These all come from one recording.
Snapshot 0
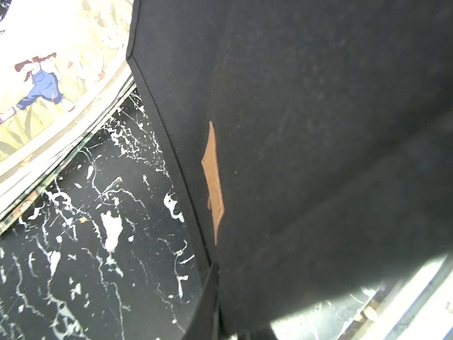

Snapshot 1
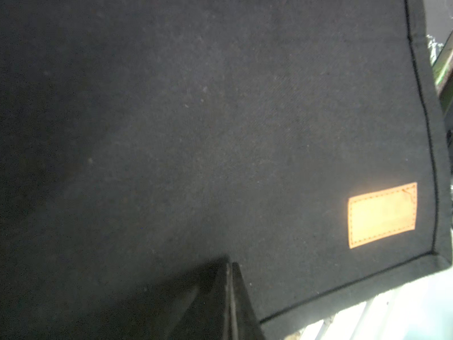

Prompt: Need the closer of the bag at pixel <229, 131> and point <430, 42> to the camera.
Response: The bag at pixel <229, 131>

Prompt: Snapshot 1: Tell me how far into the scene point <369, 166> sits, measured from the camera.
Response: Approximately 11.0 cm

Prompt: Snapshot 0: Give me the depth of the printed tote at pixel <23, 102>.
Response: Approximately 25.3 cm

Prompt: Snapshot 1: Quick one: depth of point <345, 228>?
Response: Approximately 11.0 cm

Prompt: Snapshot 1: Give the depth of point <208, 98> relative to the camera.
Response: Approximately 8.4 cm

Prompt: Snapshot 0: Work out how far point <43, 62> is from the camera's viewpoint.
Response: Approximately 26.1 cm

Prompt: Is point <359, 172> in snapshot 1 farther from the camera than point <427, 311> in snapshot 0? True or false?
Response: False

